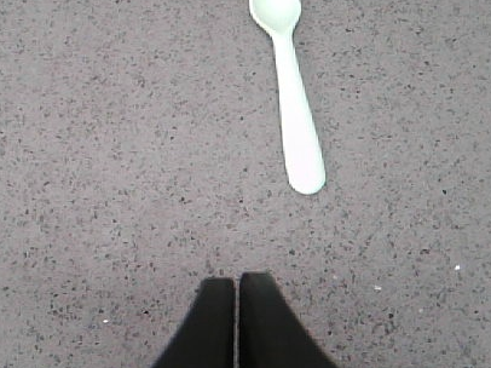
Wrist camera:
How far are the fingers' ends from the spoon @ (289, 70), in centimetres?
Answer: 25.6
